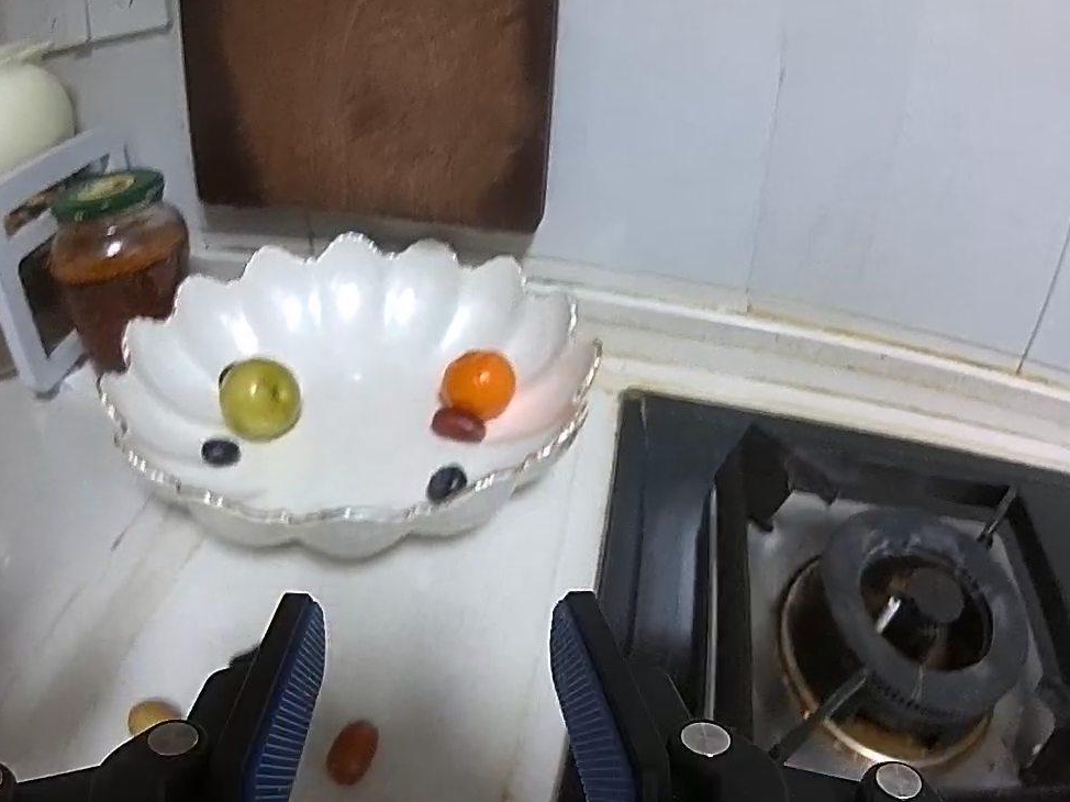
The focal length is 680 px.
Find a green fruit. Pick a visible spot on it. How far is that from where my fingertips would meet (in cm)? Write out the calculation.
Where the fingertips would meet: at (443, 613), depth ≈ 12.9 cm
Green fruit: at (259, 392), depth ≈ 37.7 cm
Forward = object depth − fingertip depth = 37.7 − 12.9 = 24.8 cm
Right of the fingertips ≈ -10.2 cm
Down from the fingertips ≈ -5.6 cm
Total distance = √(forward² + right² + down²) = √(24.8² + (-10.2)² + (-5.6)²) = 27.4 cm
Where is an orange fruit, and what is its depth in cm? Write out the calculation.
Location: (479, 382)
Opposite edges: (447, 367), (512, 396)
Size in pixels = √((512 − 447)² + (396 − 367)²) = 71 px
True size ≈ 4.2 cm
Depth = focal length × true size ÷ size in pixels = 680 × 4.2 ÷ 71 = 40.2 cm
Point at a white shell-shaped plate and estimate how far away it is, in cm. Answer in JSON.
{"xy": [369, 329], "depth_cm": 48.3}
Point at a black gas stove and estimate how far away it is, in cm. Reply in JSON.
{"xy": [936, 656], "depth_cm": 22.6}
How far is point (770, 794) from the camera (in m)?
0.063
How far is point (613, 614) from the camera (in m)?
0.305
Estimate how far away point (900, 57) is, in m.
0.307
